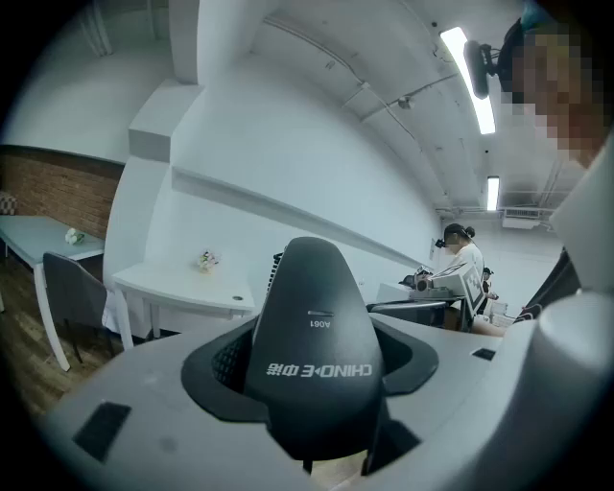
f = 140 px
Which is the far one, the point at (x=237, y=231) or the point at (x=436, y=174)?
point at (x=436, y=174)
Could you tell me how far apart the handset at (x=312, y=337) and the point at (x=378, y=287) really are? In feet, please.
8.1
What's the distance to the point at (x=426, y=180) from the camera position? In feet, please.
7.6
